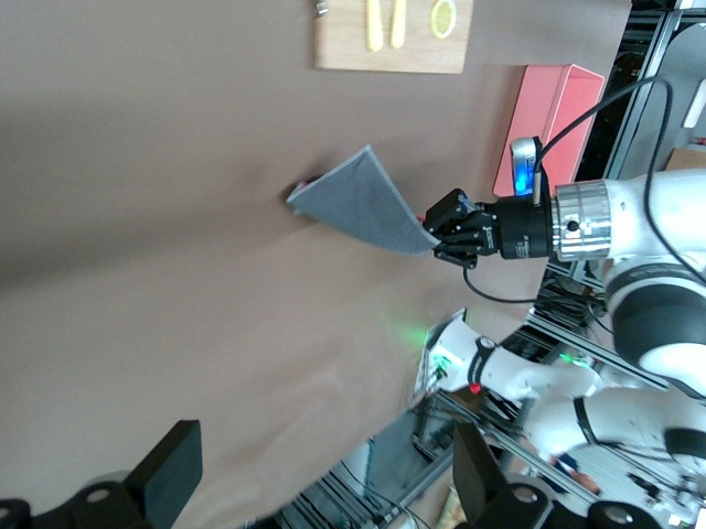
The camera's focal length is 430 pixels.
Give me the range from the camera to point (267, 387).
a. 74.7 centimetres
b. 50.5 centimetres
a
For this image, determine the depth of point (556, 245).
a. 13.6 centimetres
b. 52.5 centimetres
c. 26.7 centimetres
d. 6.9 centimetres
b
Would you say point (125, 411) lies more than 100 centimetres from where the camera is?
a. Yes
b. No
b
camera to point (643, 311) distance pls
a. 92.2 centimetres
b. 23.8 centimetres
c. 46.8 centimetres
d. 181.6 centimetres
c
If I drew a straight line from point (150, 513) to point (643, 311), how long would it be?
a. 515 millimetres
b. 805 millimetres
a
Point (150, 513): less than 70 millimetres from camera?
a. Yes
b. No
b
